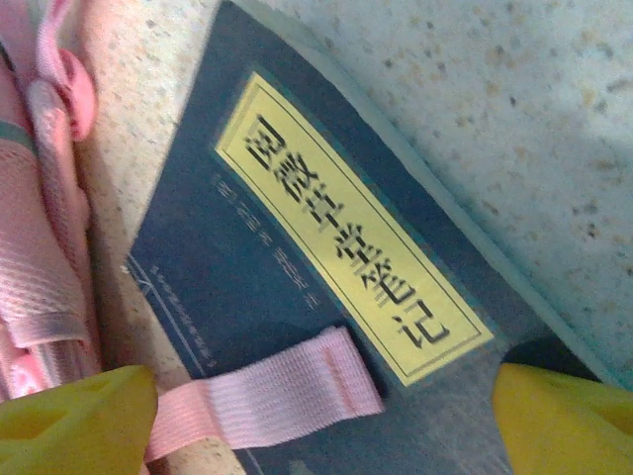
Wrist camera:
what correction lines the end effector up with the book at x=298, y=220? horizontal and vertical
Report lengths in cm.
0.7 to the left; 2.7 up
Tell me whether the jaws would still fall short of the book at x=298, y=220 once pushed 2.4 cm along their axis.
yes
